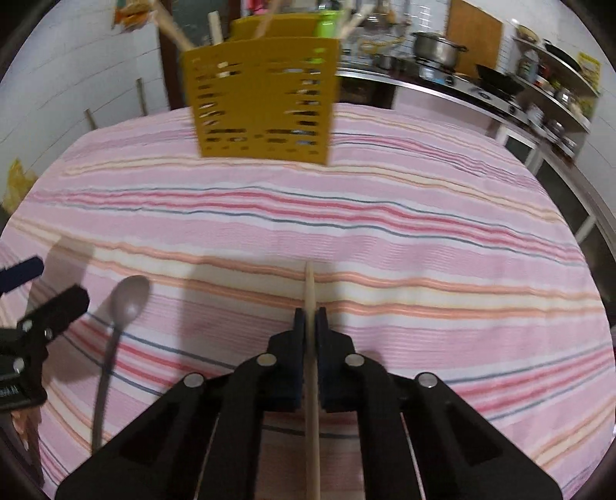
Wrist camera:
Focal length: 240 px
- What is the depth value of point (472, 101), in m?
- In camera coordinates, point (472, 101) has a depth of 0.727 m.
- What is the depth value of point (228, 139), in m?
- In camera coordinates, point (228, 139) has a depth of 0.222 m.
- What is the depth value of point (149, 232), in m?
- In camera coordinates, point (149, 232) has a depth of 0.164 m.
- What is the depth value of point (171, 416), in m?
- In camera coordinates, point (171, 416) has a depth of 0.049 m.
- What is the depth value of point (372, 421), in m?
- In camera coordinates, point (372, 421) has a depth of 0.049 m.
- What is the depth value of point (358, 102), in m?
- In camera coordinates, point (358, 102) has a depth of 0.891 m.
